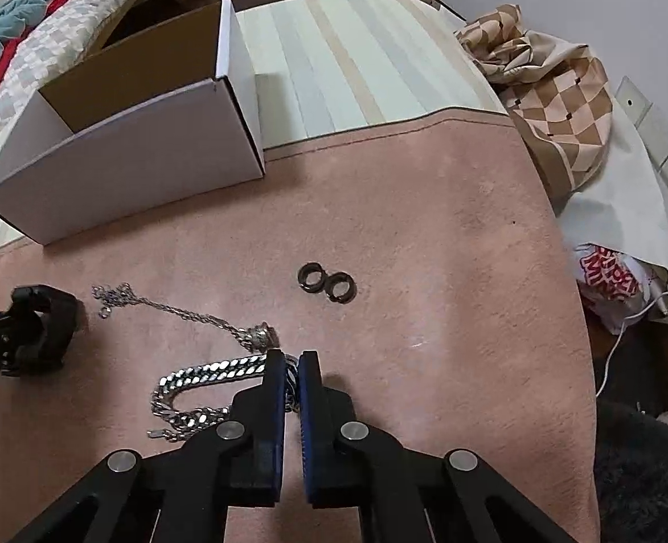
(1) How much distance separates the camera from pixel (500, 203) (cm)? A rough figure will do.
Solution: 17 cm
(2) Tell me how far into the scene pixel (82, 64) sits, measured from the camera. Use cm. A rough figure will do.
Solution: 18 cm
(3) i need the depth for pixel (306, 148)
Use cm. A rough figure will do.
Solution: 20 cm
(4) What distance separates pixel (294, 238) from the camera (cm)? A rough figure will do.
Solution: 17 cm
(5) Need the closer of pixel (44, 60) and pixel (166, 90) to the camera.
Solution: pixel (166, 90)
